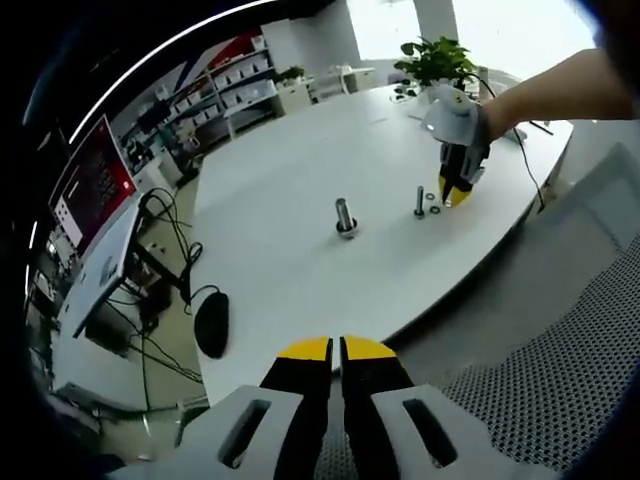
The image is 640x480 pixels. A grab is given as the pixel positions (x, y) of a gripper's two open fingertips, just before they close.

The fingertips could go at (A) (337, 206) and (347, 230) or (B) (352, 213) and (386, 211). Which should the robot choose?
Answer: A

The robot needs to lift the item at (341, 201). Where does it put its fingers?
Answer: [[328, 217], [361, 214]]

